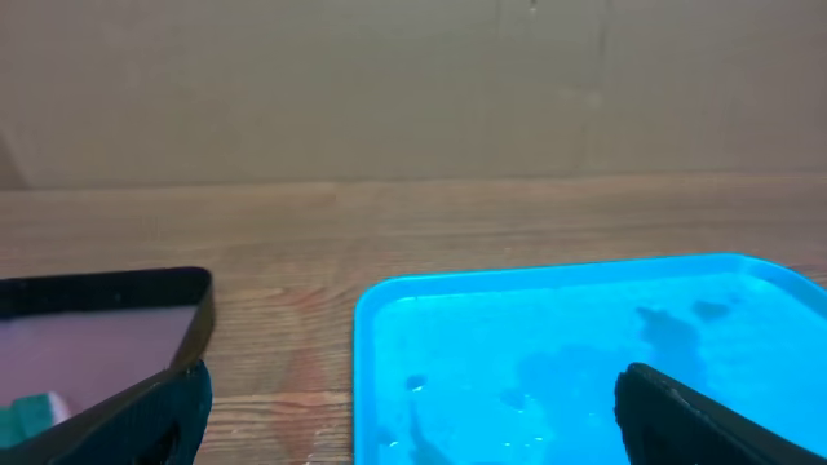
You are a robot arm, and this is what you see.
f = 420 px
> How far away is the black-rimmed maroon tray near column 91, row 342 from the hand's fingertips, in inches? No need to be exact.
14 inches
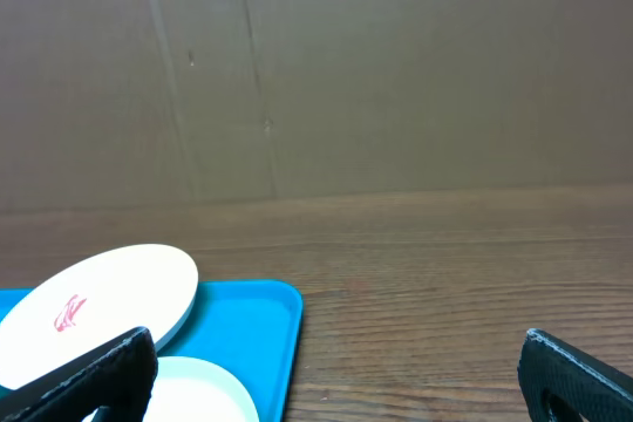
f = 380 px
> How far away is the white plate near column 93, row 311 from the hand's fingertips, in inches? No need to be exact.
16 inches
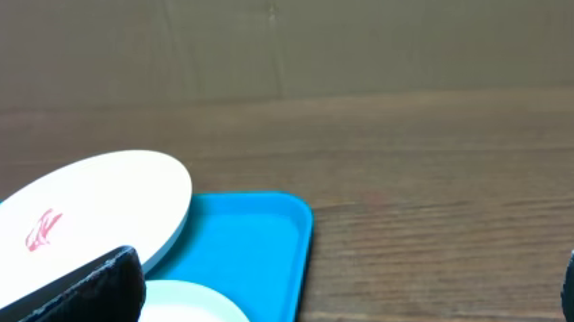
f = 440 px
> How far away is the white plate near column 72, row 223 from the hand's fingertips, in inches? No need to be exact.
16 inches
